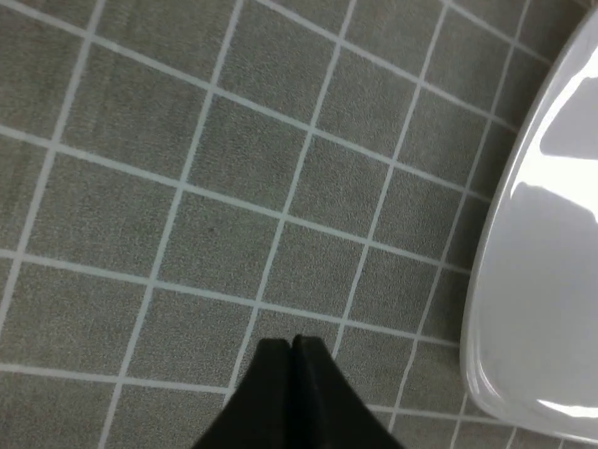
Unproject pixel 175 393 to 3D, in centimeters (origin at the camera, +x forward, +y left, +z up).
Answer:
(23.0, 5.1, -7.0)

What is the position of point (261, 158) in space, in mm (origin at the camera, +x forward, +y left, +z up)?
(237, 16, 28)

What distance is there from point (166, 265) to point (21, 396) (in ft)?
0.230

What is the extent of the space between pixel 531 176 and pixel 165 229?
197mm

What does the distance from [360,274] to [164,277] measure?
0.322 feet

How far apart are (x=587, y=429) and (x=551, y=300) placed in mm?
88

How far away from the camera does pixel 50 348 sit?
20.2cm

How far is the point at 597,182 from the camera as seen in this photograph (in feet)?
1.095

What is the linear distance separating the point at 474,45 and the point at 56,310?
0.756 ft

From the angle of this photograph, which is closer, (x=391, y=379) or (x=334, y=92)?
(x=334, y=92)

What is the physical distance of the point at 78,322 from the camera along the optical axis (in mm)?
206

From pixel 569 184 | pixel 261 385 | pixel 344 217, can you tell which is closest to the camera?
pixel 261 385

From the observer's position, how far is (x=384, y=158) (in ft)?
0.886

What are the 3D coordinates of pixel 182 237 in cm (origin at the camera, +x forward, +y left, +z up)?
(22.3, 4.7, -0.5)

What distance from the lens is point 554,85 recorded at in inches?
11.37

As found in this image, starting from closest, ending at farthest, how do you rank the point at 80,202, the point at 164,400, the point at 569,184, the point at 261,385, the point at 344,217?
the point at 261,385 → the point at 80,202 → the point at 164,400 → the point at 344,217 → the point at 569,184

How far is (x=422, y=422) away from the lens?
308 mm

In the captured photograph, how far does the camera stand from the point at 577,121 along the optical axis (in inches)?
12.37

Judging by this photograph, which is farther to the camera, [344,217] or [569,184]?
[569,184]

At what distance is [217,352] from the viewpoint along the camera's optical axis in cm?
23.8

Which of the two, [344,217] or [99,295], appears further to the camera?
[344,217]

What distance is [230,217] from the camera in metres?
0.233

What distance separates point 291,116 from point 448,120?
9.0 cm
